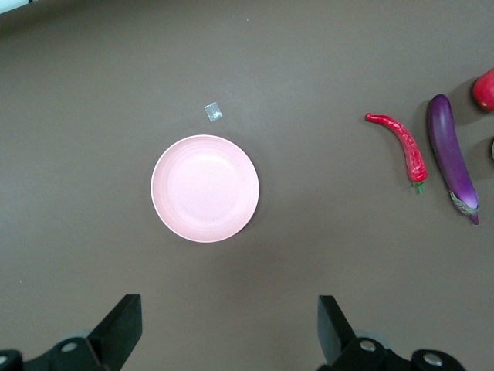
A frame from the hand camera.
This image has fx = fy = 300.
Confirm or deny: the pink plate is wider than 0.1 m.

yes

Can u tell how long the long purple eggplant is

0.229 m

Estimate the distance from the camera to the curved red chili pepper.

0.538 m

